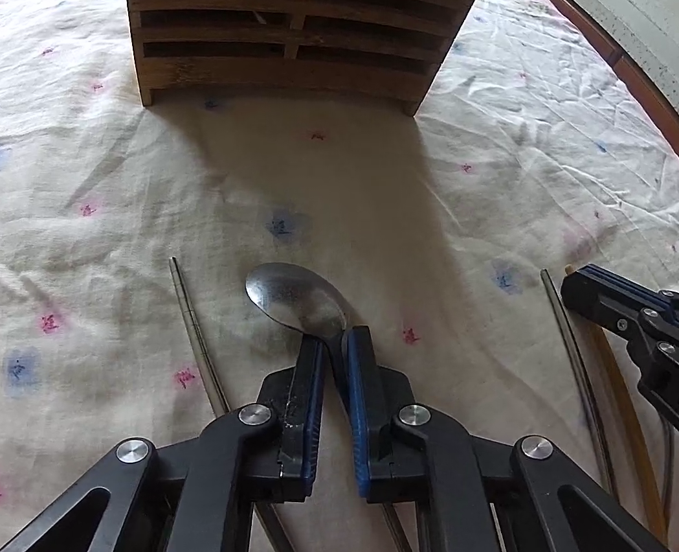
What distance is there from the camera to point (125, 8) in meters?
0.18

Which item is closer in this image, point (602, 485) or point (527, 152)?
point (602, 485)

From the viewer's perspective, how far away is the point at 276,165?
0.518 ft

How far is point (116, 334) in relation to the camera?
0.11 metres

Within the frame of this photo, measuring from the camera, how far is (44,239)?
0.12 m

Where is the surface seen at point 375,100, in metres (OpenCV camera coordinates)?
(0.019, -0.090, 0.192)

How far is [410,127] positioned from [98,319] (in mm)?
164

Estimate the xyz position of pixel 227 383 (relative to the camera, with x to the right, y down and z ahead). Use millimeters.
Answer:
(-34, 34, 118)

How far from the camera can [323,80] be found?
0.17 meters

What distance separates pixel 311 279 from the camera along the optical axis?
0.442 ft

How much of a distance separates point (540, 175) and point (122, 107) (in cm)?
22.2

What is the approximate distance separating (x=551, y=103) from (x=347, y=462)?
0.903ft

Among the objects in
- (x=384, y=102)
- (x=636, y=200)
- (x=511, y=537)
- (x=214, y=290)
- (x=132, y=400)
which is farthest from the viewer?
(x=636, y=200)

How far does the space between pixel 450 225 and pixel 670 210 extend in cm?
23.1

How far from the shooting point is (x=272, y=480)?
2.76 inches

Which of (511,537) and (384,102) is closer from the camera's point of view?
(511,537)

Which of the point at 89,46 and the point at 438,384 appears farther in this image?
the point at 89,46

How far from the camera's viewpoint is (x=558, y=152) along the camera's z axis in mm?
218

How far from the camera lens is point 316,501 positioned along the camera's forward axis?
0.356 ft

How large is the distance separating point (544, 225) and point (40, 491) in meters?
0.24

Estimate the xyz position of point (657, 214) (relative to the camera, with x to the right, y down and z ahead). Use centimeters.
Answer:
(23.8, -3.9, 22.6)

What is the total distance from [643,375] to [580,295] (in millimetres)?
59

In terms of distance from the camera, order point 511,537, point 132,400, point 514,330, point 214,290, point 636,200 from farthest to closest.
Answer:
point 636,200
point 514,330
point 214,290
point 132,400
point 511,537
